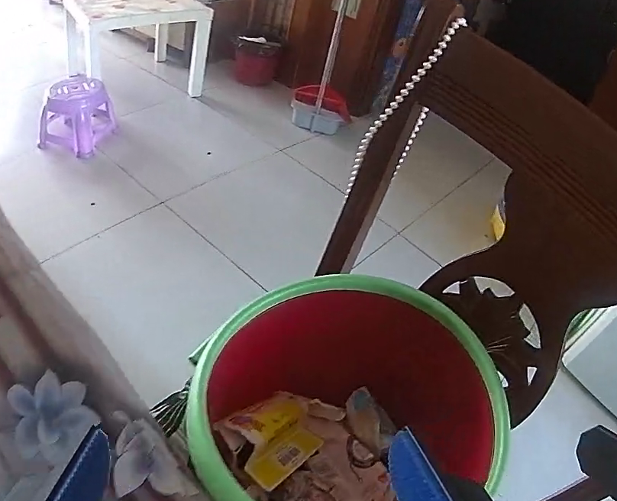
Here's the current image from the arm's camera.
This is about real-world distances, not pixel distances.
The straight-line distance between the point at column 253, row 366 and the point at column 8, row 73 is two hundred forty-five centimetres.
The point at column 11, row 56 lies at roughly two hundred fifteen centimetres from the camera.
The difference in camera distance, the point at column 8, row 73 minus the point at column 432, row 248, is thirty-three centimetres.
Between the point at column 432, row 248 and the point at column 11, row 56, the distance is two hundred forty-five centimetres.
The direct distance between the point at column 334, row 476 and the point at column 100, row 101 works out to one hundred sixty-three centimetres.
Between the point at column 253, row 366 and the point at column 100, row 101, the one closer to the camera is the point at column 253, row 366.
